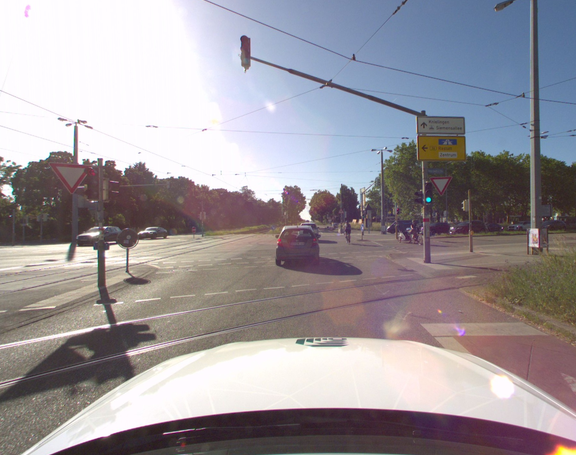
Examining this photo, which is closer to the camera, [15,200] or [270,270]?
[270,270]

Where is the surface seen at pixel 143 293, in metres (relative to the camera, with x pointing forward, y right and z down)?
(7.93, -3.42, 1.56)

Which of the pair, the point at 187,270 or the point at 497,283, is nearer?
the point at 497,283

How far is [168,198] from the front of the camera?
69698mm

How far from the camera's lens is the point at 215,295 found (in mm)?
7415

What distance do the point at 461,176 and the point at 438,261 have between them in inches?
2064

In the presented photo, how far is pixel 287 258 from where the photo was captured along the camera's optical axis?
11180mm

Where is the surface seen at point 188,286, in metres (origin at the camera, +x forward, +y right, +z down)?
(8.68, -2.60, 1.55)

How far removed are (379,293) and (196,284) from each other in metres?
4.93

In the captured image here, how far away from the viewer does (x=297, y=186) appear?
6698cm

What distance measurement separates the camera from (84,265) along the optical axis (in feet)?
46.7

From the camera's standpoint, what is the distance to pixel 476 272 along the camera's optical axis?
936cm

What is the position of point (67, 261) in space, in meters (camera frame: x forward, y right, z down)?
(16.28, -10.57, 1.63)

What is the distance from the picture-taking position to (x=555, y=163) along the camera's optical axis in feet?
219

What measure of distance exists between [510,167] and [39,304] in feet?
252

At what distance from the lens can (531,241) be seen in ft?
45.6

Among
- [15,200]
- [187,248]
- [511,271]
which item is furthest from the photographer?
[15,200]

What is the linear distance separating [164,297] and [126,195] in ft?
163

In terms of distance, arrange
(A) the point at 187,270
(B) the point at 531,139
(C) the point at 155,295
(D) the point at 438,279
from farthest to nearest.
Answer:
(B) the point at 531,139 → (A) the point at 187,270 → (D) the point at 438,279 → (C) the point at 155,295

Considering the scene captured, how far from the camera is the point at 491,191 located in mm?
56216

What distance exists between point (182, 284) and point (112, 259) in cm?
976

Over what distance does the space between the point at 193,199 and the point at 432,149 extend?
214 ft

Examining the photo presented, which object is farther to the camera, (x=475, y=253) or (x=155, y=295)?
(x=475, y=253)
